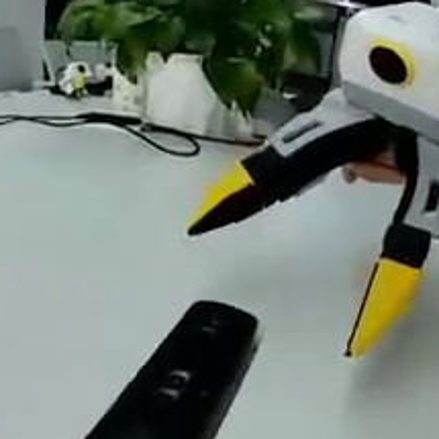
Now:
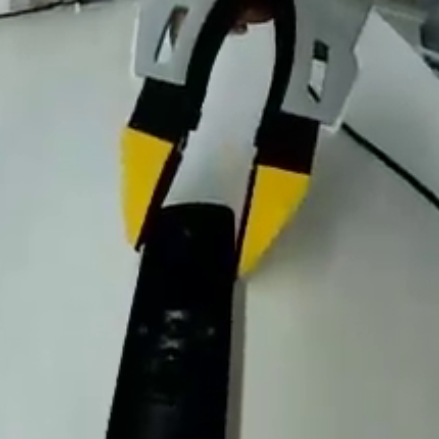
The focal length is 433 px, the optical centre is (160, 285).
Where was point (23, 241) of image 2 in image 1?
[353, 403]
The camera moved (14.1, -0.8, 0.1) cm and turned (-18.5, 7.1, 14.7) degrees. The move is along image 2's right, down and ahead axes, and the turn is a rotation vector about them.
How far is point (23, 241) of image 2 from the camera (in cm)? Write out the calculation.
Same point in image 1: (353, 403)
Lens distortion: too large to triangulate
Estimated depth: about 20.5 cm
